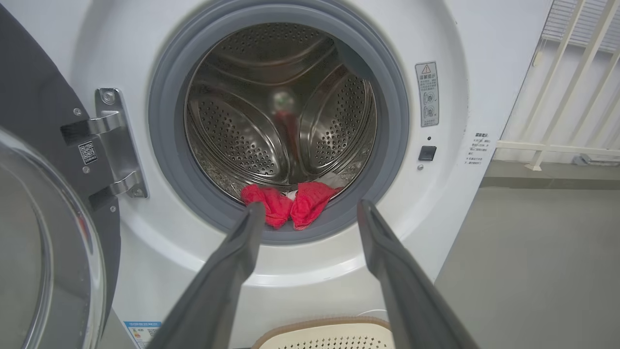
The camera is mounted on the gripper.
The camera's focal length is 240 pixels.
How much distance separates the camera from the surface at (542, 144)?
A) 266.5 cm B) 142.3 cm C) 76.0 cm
B) 142.3 cm
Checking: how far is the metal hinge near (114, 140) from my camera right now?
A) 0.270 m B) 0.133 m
A) 0.270 m
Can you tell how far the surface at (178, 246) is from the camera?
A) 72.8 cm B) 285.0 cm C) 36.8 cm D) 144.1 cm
C) 36.8 cm
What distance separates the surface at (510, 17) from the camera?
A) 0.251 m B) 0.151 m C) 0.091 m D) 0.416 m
A) 0.251 m
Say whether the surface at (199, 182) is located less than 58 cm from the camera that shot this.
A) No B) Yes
B) Yes
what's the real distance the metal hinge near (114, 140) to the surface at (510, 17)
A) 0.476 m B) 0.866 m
A) 0.476 m
